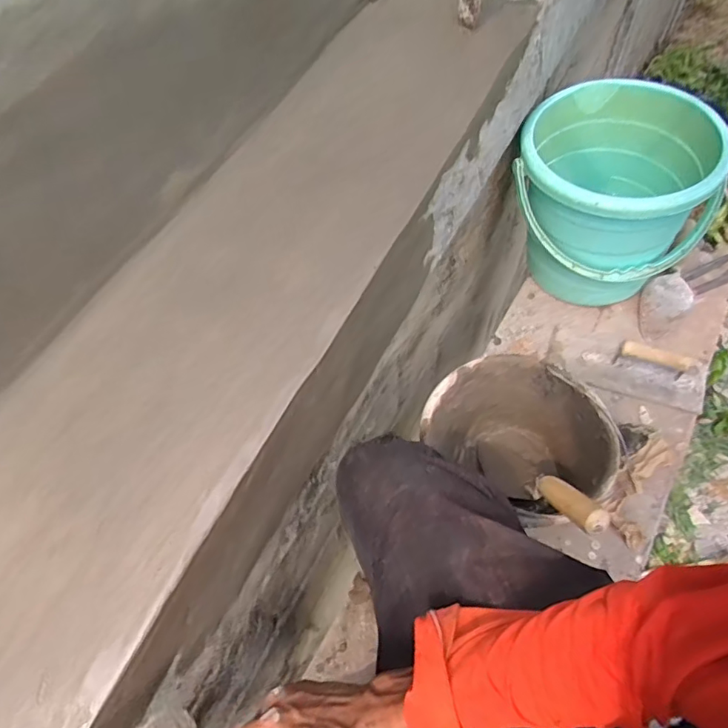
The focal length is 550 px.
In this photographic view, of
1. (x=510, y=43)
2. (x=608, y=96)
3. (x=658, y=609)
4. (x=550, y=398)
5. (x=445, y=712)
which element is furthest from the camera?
(x=608, y=96)

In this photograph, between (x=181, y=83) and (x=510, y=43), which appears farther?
(x=510, y=43)

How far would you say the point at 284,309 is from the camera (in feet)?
1.588

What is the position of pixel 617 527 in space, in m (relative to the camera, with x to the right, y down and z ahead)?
(0.374, 0.242, 0.779)

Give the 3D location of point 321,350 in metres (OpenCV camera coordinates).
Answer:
(-0.036, -0.011, 0.467)

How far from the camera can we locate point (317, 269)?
501 mm

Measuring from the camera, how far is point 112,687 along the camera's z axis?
35.9 centimetres

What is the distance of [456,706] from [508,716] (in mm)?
38

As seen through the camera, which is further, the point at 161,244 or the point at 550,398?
the point at 550,398

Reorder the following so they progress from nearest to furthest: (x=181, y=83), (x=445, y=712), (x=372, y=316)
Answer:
1. (x=445, y=712)
2. (x=181, y=83)
3. (x=372, y=316)

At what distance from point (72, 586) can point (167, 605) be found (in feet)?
0.215

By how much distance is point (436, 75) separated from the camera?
604 mm

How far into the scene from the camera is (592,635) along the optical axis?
374mm

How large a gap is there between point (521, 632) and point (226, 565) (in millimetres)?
245

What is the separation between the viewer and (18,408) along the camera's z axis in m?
0.430

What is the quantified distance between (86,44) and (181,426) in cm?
26.9

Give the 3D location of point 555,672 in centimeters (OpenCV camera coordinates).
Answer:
(14.0, 22.5, 38.2)

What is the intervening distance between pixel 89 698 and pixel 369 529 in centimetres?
29.0

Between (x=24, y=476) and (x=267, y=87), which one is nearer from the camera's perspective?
(x=24, y=476)

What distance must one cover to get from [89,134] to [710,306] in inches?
37.66

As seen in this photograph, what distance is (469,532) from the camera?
20.93 inches

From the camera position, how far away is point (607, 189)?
106.1cm

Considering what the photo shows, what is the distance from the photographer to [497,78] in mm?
620
